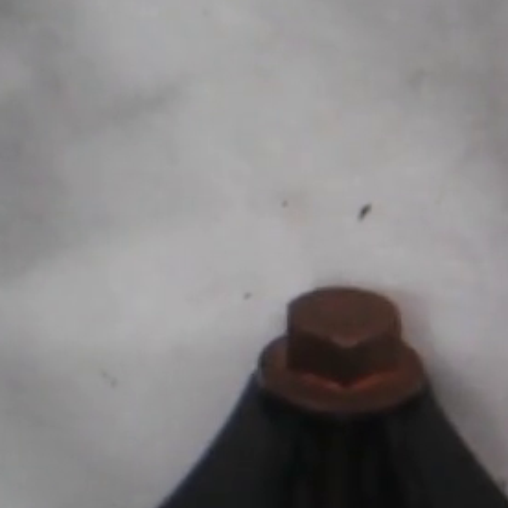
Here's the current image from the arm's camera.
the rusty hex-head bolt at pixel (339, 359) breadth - 1.9 cm
